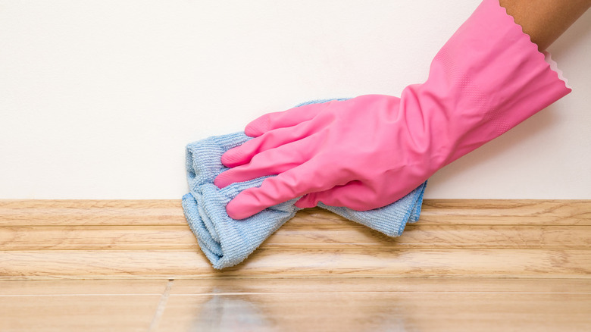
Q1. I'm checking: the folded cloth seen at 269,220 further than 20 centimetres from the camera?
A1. yes

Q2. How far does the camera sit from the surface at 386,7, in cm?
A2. 46.9 centimetres

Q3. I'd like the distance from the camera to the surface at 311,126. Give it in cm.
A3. 45.2 centimetres

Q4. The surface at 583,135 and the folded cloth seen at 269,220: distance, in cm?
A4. 27.1 centimetres

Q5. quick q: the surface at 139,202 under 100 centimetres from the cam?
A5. yes

